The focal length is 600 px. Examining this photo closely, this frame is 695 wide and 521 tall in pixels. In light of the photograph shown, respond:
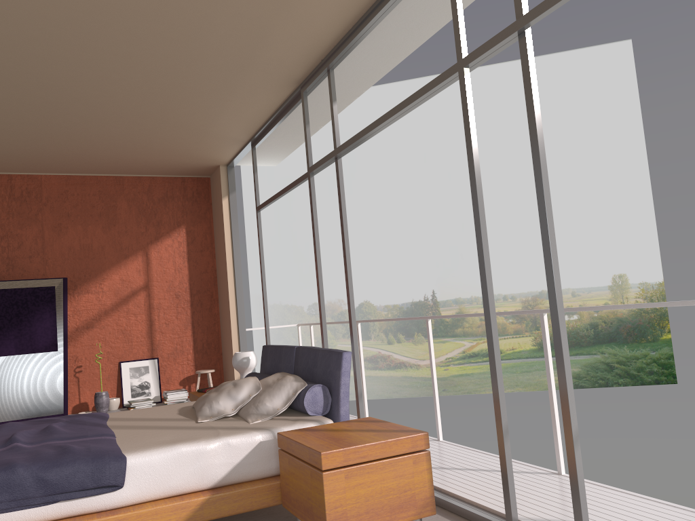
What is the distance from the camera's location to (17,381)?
21.3 ft

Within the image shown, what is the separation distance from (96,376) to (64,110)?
3373mm

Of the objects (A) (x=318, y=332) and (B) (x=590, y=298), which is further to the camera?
(A) (x=318, y=332)

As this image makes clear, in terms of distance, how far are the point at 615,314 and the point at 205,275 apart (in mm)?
18276

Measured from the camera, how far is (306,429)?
10.7 feet

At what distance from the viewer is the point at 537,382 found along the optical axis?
73.7 feet

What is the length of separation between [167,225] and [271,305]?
58.2ft

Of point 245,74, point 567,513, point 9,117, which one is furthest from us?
point 9,117

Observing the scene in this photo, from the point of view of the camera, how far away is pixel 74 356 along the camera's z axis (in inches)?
282

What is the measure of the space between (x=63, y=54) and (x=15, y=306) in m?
3.47

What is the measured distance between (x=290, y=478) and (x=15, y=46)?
338 centimetres

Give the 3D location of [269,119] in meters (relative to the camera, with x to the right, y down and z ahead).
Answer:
(-0.78, -1.40, 5.99)

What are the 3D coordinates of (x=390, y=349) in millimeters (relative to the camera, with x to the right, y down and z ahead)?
(1714, 3550, 23944)

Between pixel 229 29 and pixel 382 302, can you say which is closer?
pixel 229 29

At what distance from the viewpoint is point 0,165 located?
6.76m

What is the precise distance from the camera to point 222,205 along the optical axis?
755cm

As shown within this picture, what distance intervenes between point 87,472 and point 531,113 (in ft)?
8.77

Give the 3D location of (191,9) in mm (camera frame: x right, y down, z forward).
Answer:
(-987, -1587, 3799)

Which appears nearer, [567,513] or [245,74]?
[567,513]

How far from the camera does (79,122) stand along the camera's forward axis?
18.5 ft

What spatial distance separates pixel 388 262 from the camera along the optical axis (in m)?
24.2

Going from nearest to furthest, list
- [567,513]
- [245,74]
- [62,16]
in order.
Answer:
[567,513], [62,16], [245,74]

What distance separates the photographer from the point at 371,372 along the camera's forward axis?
24.1 meters
